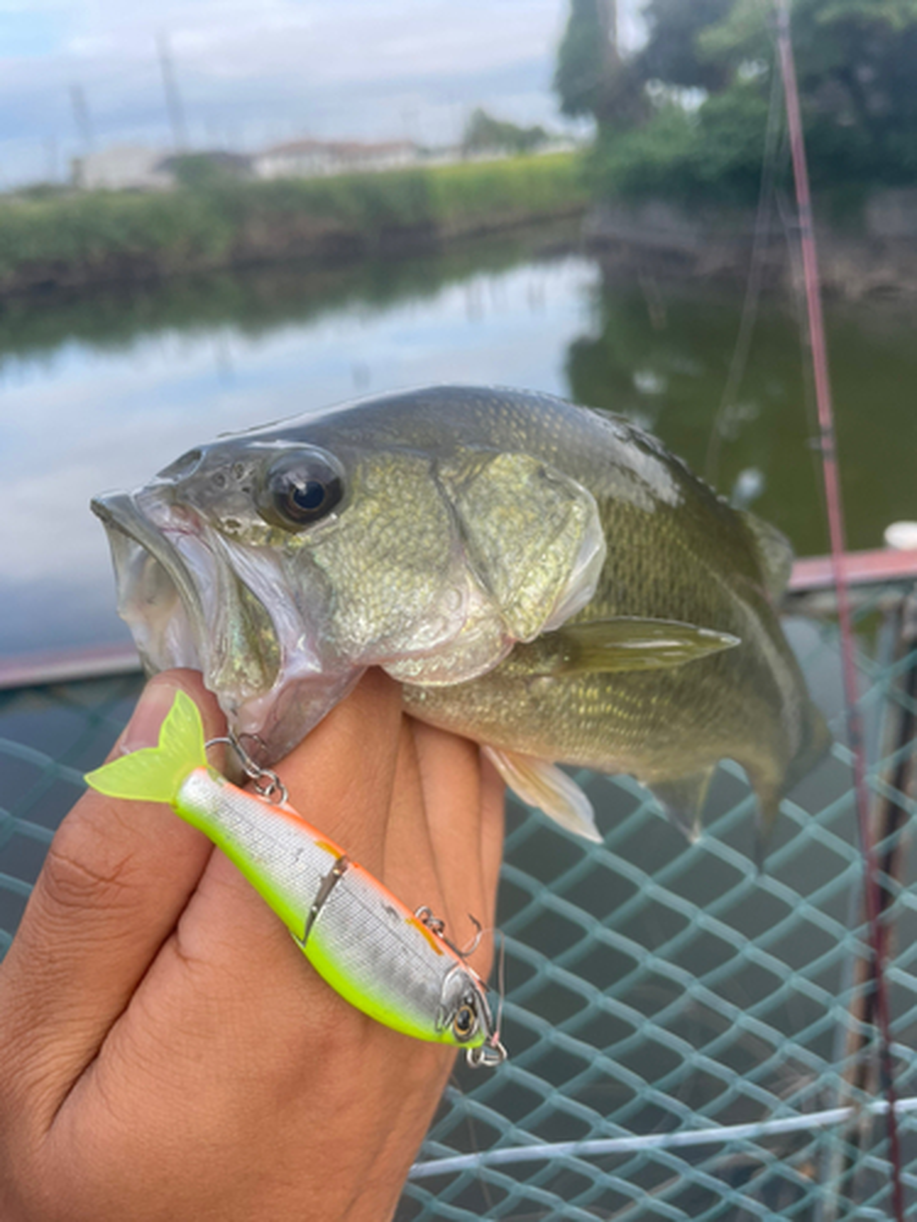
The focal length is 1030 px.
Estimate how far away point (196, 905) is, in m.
0.213
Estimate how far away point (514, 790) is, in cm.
30.4
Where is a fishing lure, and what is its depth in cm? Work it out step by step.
Location: (316, 893)
Edges: (135, 751), (502, 1059)
Span in the image = sqrt((502 - 135)**2 + (1059 - 751)**2) = 479 px
Physical span ~ 9.8 cm
Distance from the camera = focal length * physical span / span in the image = 1030 * 9.8 / 479 = 21.1 cm
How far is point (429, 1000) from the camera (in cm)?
22.2
